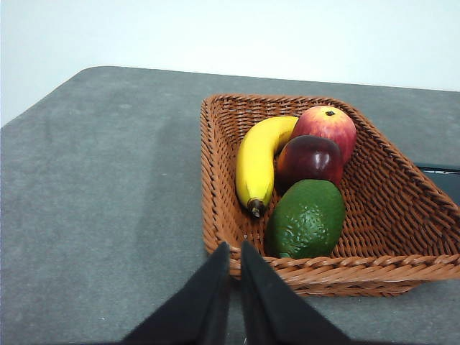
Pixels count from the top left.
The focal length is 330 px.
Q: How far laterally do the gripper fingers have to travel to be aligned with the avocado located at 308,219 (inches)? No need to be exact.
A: Right 2 inches
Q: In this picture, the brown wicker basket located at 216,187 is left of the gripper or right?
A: Left
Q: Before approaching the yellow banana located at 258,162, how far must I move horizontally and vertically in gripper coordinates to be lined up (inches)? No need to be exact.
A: Right 1 inch, down 1 inch
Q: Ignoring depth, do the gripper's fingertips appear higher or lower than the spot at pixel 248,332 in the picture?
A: Higher
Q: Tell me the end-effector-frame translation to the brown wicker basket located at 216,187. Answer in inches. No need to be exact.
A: Left 1 inch, then down 1 inch, then forward 5 inches
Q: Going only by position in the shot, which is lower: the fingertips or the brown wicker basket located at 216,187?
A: The fingertips
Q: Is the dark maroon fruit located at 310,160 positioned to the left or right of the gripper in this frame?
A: Right
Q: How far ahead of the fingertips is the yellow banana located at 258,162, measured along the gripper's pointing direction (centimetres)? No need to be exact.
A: 19 centimetres
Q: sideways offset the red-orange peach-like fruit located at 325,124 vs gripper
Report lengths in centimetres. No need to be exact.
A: Right 9 centimetres
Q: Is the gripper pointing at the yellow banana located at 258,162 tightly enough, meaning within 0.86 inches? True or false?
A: False
